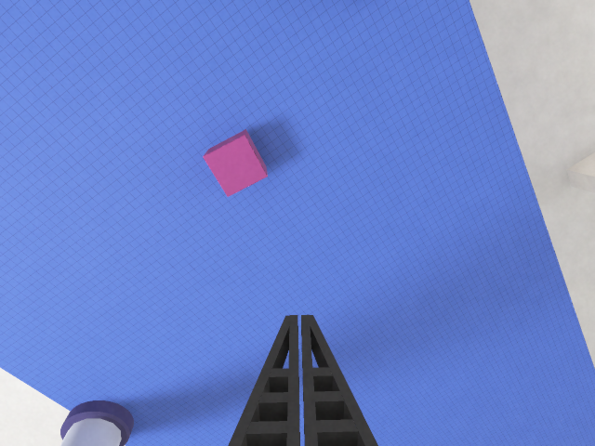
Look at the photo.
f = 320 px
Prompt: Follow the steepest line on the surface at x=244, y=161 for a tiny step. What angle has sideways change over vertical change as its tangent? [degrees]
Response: approx. 90 degrees

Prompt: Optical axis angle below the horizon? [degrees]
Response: approx. 66 degrees

